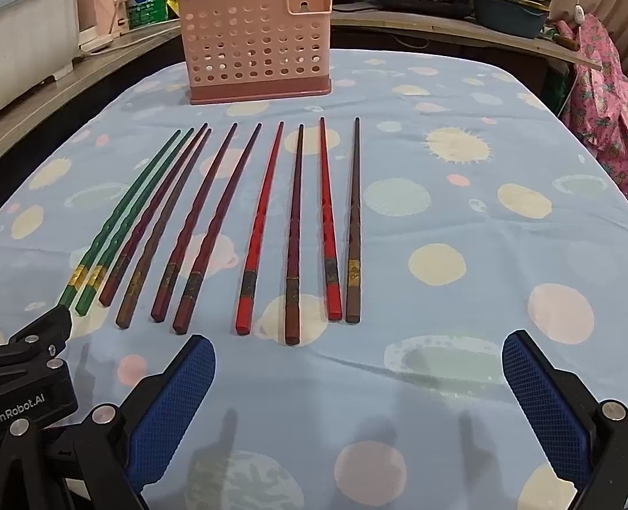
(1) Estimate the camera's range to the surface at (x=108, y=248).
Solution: 229 mm.
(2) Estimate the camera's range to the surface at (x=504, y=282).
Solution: 190 mm.
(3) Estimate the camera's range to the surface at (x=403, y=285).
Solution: 197 mm.
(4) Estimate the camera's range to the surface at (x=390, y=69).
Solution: 479 mm.
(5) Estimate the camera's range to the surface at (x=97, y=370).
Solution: 165 mm.
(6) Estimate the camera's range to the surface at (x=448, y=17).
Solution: 816 mm.
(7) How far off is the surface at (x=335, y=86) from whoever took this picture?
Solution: 425 mm.
